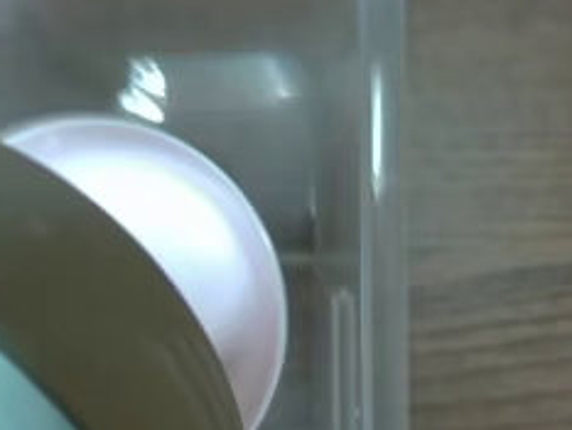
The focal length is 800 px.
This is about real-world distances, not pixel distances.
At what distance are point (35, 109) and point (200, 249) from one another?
11.0cm

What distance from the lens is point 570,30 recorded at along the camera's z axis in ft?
0.97

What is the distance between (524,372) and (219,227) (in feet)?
0.43

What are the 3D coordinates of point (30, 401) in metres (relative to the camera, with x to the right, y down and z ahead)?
(-0.037, 0.027, 0.111)

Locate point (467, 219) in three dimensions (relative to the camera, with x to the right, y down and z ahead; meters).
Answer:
(0.065, 0.002, 0.294)

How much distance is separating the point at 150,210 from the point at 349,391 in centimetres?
10.9

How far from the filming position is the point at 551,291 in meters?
0.29

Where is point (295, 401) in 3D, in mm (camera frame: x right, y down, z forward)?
(3, 69, 293)

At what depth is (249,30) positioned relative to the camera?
29.6cm

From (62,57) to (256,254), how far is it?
12.2 cm

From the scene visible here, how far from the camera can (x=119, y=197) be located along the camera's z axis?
0.23m

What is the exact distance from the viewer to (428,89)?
29.7cm

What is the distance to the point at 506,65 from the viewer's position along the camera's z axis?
11.63 inches

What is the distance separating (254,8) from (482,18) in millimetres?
83

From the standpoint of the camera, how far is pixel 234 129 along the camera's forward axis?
29.8 cm

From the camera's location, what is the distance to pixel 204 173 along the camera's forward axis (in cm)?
23.4

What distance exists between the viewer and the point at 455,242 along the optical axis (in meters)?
0.29

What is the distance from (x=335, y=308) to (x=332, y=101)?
76mm
